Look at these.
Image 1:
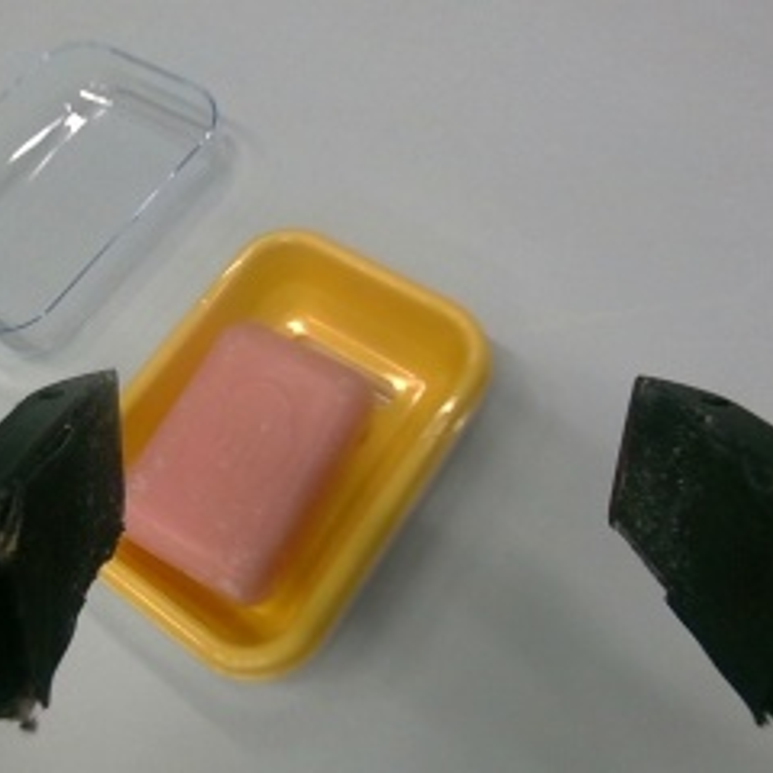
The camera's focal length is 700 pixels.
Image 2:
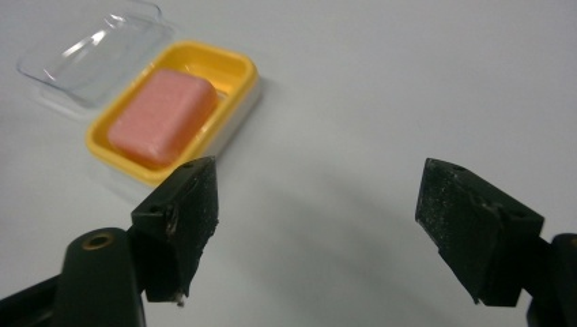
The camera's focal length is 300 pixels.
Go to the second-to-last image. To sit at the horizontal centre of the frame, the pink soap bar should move right.
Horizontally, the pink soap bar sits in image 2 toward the left.
